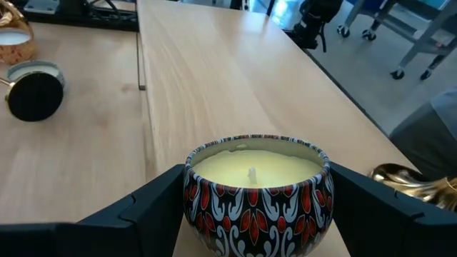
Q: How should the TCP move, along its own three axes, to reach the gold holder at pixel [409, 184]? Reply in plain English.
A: The fingertips will meet the gold holder at pixel [409, 184] after a gripper-frame move of 10.9 cm to the right, 2.9 cm down and 3.4 cm forward.
